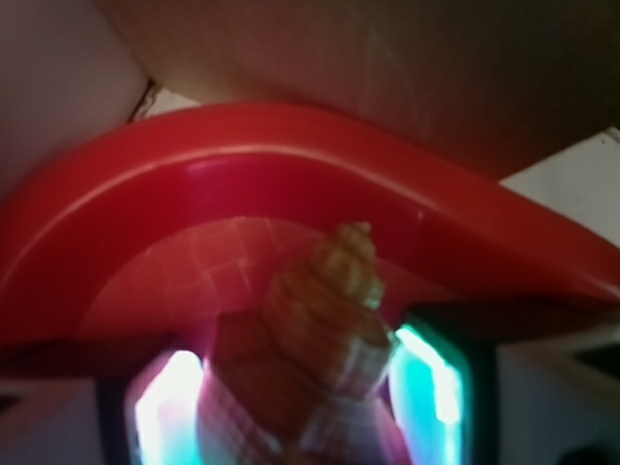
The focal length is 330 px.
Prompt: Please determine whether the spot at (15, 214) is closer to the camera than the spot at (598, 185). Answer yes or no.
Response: yes

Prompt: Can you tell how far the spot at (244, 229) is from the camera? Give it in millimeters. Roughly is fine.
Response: Its depth is about 70 millimeters.

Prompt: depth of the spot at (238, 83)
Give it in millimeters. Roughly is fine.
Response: Depth: 62 millimeters.

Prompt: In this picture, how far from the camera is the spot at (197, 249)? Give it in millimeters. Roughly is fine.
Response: That's 69 millimeters.

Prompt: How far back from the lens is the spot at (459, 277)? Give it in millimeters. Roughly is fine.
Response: That's 65 millimeters.

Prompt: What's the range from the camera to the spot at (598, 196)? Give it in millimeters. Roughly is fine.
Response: Roughly 82 millimeters from the viewpoint.

